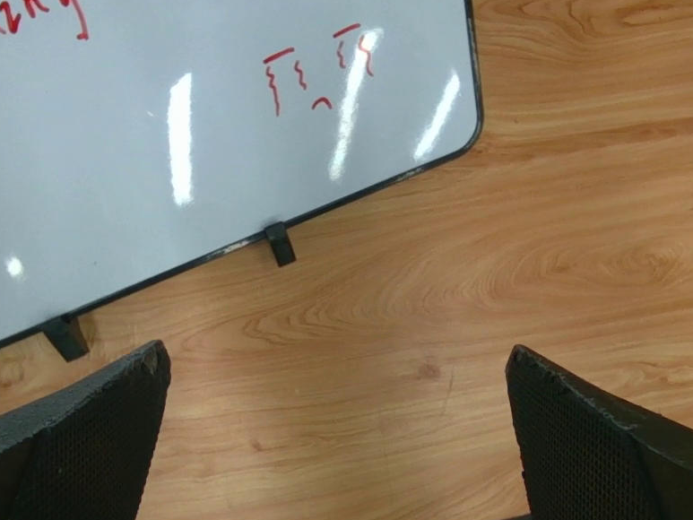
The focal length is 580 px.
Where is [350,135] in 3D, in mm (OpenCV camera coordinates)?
(2, -79, 378)

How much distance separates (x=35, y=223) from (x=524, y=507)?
380 millimetres

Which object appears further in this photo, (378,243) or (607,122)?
(607,122)

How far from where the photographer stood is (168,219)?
1.154 ft

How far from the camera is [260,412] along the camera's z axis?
40.1cm

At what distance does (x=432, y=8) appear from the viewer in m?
0.36

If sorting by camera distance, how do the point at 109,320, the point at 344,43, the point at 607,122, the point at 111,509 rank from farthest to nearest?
the point at 607,122 → the point at 109,320 → the point at 344,43 → the point at 111,509

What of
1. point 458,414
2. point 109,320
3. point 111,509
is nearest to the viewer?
point 111,509

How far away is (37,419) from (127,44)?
0.26 meters

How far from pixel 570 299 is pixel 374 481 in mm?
200

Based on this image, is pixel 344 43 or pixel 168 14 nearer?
pixel 168 14

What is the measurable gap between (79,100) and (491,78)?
0.965ft

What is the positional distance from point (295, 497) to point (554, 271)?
253mm

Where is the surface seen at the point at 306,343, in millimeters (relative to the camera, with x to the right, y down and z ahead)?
(-29, 59, 410)

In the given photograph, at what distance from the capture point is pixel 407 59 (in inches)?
14.64

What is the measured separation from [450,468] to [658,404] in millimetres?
172

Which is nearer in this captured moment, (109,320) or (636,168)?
(109,320)

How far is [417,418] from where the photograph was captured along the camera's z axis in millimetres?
417

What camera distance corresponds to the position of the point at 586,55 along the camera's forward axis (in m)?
0.46

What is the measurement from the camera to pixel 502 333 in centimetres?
43.2

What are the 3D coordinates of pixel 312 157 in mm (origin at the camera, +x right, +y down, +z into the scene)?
(-22, -65, 373)

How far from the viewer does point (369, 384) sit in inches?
16.29

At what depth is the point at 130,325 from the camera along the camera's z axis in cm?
39.3
